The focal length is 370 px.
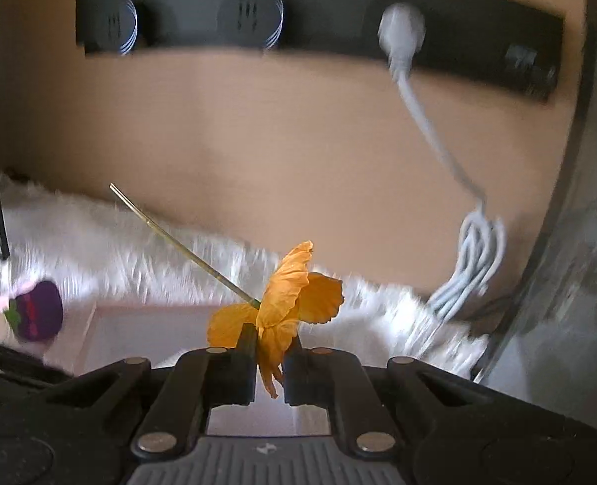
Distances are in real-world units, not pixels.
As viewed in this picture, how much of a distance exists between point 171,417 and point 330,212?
0.31 metres

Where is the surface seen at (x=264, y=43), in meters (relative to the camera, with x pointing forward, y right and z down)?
(0.270, -0.025, -0.162)

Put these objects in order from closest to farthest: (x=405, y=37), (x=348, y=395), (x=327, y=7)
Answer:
(x=348, y=395)
(x=405, y=37)
(x=327, y=7)

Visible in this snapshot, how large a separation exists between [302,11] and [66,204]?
1.153ft

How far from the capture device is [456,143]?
292mm

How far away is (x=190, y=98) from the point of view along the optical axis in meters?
0.34

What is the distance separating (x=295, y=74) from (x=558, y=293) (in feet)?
0.94

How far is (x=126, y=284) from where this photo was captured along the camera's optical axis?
368 mm

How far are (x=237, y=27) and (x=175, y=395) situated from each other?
293 millimetres

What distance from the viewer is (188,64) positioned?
322 millimetres

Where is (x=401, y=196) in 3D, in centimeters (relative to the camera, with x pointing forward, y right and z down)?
(33.1, 9.5, -4.2)

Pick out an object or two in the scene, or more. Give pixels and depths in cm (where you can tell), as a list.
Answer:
- orange fabric flower [287,303]
- thin yellow-green stem [182,248]
- black power strip [312,19]: 26.8 cm

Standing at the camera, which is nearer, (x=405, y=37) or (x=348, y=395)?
(x=348, y=395)

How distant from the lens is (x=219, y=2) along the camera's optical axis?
27.7cm

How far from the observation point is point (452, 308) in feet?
1.08

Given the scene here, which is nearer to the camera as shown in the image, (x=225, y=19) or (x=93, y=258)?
(x=225, y=19)

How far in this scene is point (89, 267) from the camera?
0.37 metres

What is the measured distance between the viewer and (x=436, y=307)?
0.35 metres
